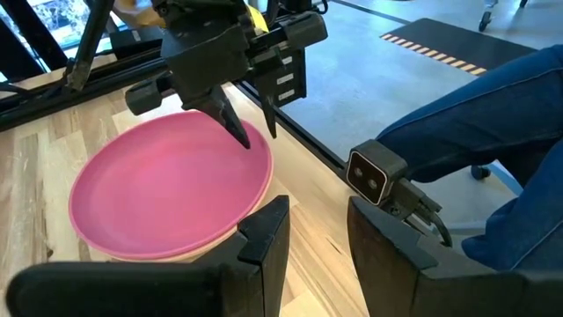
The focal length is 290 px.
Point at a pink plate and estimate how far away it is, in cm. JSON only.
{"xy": [167, 189], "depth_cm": 31.5}
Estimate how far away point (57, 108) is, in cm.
45.9
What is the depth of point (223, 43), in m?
0.180
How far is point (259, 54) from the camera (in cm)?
24.5
